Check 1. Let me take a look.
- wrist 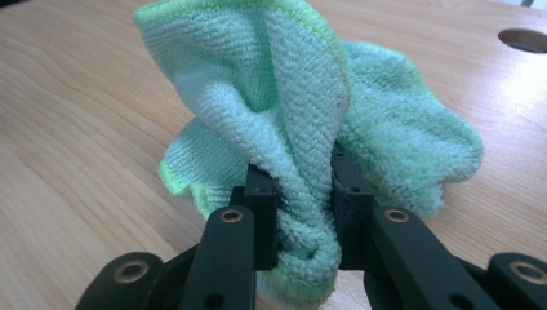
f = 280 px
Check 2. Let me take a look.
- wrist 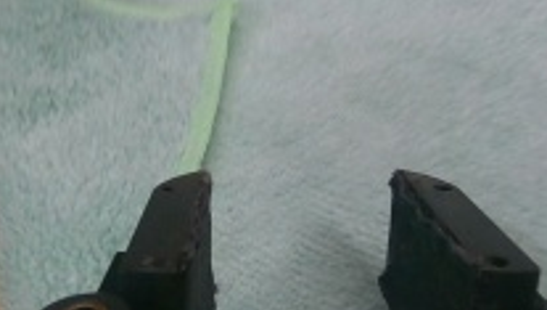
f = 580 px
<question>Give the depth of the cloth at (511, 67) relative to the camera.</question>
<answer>It's about 6.0 in away.</answer>
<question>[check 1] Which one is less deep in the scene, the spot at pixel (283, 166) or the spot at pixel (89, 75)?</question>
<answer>The spot at pixel (283, 166) is closer.</answer>
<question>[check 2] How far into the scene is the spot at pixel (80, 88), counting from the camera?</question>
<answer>Roughly 6.6 in from the viewpoint.</answer>
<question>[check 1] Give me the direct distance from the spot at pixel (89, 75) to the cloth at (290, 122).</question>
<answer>Somewhere around 9.8 in.</answer>
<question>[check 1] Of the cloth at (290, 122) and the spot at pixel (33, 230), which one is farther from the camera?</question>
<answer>The spot at pixel (33, 230), I'd say.</answer>
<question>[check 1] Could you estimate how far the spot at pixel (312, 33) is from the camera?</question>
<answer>The depth is 3.2 in.</answer>
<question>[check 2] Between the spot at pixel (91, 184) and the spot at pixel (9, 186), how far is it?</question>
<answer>The distance is about 1.1 in.</answer>
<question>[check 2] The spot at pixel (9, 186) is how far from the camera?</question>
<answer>About 5.9 in from the camera.</answer>
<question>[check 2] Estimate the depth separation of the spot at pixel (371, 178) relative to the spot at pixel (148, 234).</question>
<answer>That's about 2.4 in.</answer>
